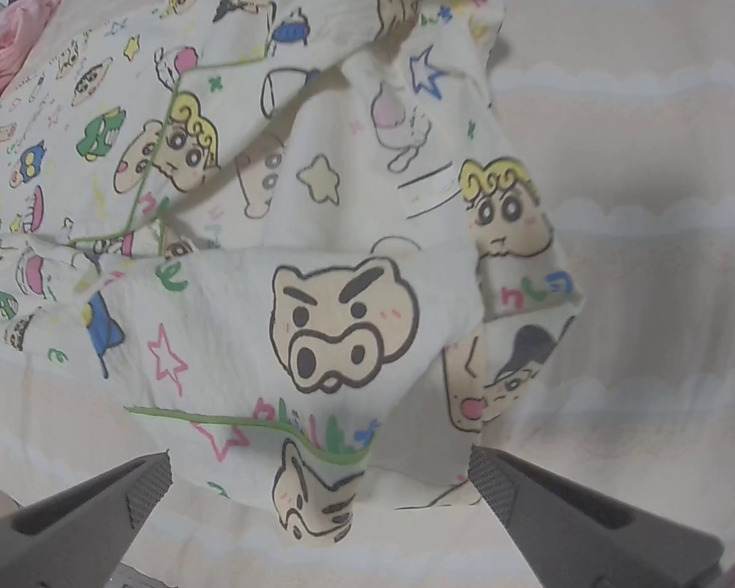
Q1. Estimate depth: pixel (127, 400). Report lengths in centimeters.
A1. 11 centimeters

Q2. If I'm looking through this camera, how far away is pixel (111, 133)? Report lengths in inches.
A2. 7 inches

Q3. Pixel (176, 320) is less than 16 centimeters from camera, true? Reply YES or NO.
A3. YES

